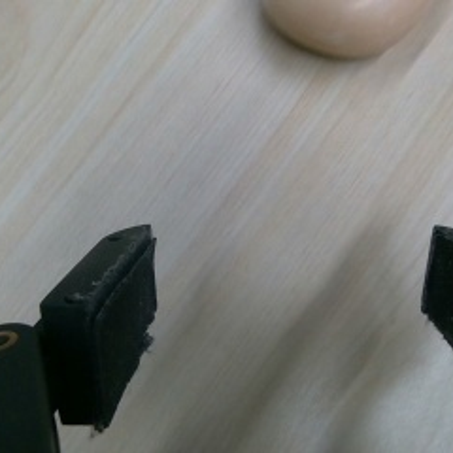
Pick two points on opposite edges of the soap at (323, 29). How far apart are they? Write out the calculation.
Physical size: about 4.1 cm
Edge pixels: (276, 29), (410, 29)
Apparent size = 410 - 276 = 134 px
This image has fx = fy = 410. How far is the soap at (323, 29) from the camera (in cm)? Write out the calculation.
Depth = focal length * physical size / apparent size = 410 * 4.1 / 134 = 12.5 cm
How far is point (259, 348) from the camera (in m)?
0.124
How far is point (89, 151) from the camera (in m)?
0.135
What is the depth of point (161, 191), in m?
0.132
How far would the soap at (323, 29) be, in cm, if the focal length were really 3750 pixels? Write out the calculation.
Depth = focal length * physical size / apparent size = 3750 * 4.1 / 134 = 114.7 cm
